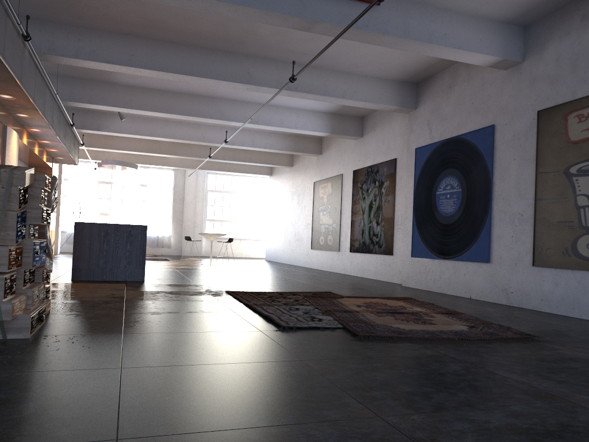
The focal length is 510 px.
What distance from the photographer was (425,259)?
9.40 metres

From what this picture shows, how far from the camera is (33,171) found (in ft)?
13.2

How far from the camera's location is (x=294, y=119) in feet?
39.8

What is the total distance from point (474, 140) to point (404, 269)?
3027 millimetres

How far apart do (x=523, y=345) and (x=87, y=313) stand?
13.0 feet

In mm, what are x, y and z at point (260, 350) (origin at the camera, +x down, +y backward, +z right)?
(831, -3589, -393)

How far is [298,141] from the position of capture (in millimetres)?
15246

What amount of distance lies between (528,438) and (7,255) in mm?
3369

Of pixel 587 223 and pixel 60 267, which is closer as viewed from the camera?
pixel 587 223

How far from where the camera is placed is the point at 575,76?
21.0 ft

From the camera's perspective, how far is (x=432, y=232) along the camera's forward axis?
919cm

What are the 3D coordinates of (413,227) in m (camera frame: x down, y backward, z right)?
(-0.09, -9.81, 1.88)

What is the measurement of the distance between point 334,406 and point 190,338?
1841mm

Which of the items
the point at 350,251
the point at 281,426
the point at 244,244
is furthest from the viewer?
the point at 244,244

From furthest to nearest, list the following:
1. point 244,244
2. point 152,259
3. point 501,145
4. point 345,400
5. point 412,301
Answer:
point 244,244
point 152,259
point 501,145
point 412,301
point 345,400

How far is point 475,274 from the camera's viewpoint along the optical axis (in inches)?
316

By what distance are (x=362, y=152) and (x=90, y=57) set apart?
6.74 metres

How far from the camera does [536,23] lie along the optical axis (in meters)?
7.05

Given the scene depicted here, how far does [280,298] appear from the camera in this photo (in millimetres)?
6775

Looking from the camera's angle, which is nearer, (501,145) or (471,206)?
(501,145)

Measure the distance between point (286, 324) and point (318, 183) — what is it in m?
11.3

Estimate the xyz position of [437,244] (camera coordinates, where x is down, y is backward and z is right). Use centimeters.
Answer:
(23, -903, 215)

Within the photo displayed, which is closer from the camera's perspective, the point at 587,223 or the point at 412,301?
the point at 587,223
